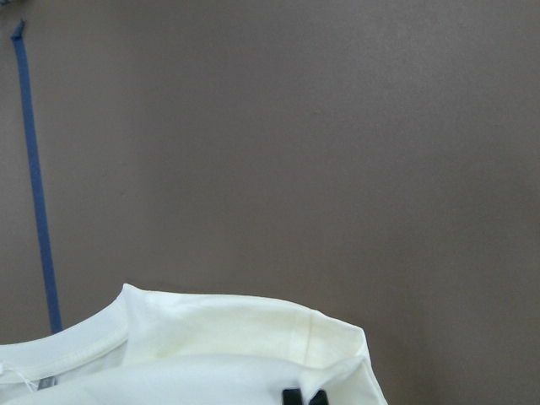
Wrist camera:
camera depth of point (62, 227):
11.8in.
camera depth of point (194, 247):
10.7in.
camera depth of point (525, 325):
8.5in.
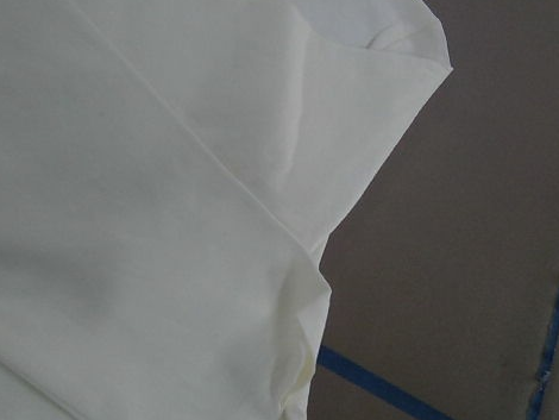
camera depth of point (385, 400):
11.8in.
camera depth of point (485, 283):
13.6in.
camera depth of point (450, 182):
13.7in.
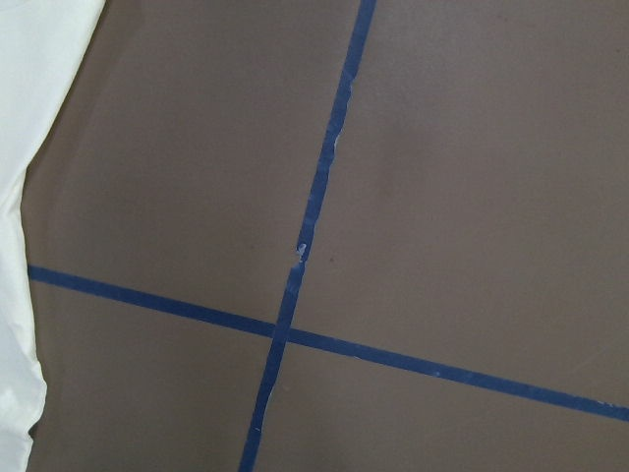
camera depth of point (219, 379):
12.4in.
camera depth of point (158, 60):
11.9in.
camera depth of point (512, 231):
12.5in.
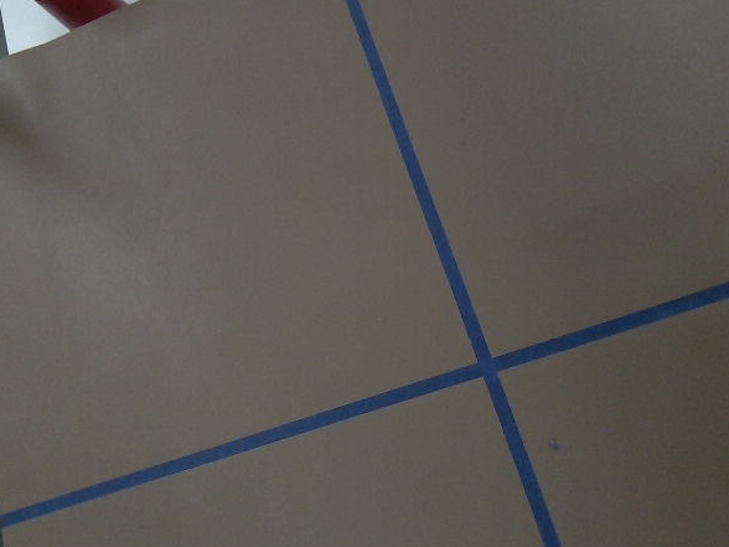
camera depth of point (81, 543):
16.7in.
camera depth of point (677, 315):
14.9in.
camera depth of point (658, 453):
14.4in.
